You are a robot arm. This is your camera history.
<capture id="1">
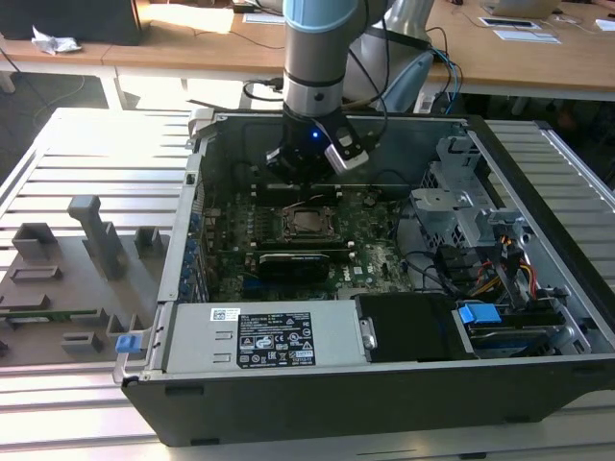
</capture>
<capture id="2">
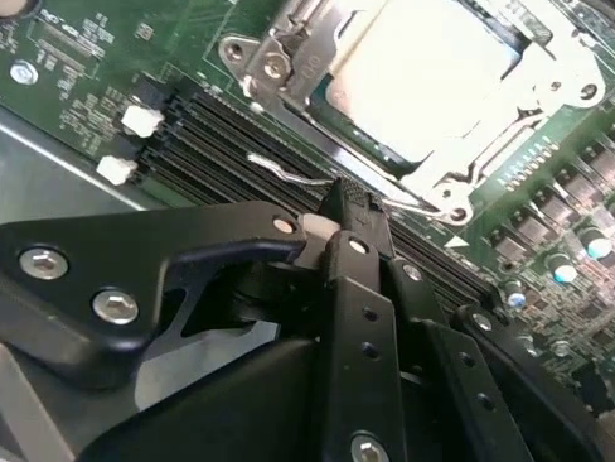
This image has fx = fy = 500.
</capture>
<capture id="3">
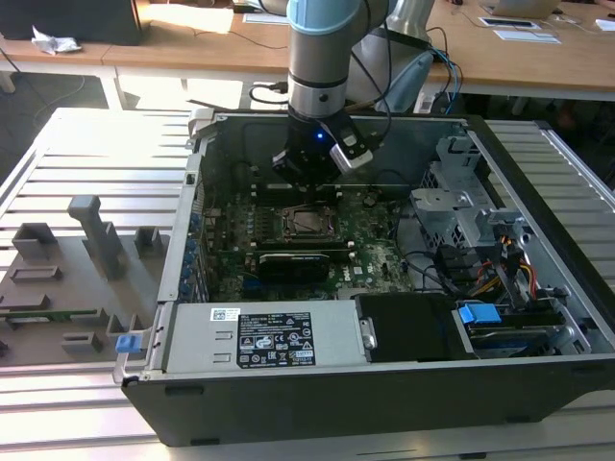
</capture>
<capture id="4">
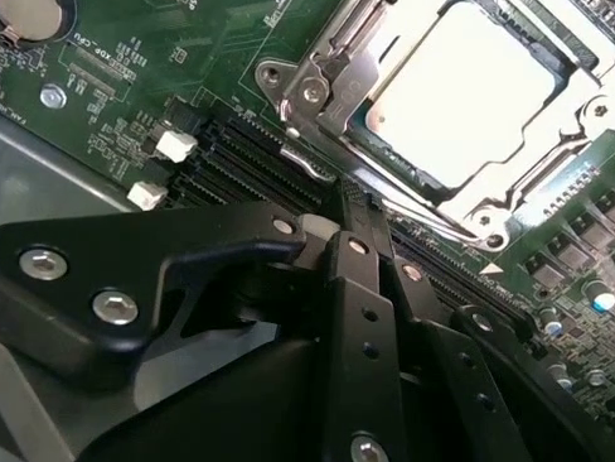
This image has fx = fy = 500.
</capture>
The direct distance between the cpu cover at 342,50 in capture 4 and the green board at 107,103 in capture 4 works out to 7.6 centimetres.
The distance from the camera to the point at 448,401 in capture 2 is 8.1 centimetres.
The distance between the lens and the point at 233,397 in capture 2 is 6.9 centimetres.
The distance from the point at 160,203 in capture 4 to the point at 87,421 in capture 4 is 10.3 centimetres.
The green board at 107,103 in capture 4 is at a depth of 15.9 centimetres.
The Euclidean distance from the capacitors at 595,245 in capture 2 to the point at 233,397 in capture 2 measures 15.3 centimetres.
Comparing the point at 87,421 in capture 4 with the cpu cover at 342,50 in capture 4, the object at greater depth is the cpu cover at 342,50 in capture 4.
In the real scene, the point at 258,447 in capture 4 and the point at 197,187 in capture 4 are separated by 11.6 centimetres, point to point.
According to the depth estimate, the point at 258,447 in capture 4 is 6.5 centimetres from the camera.
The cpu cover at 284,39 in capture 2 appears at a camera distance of 14.6 centimetres.
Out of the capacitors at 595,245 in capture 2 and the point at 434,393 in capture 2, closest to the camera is the point at 434,393 in capture 2.
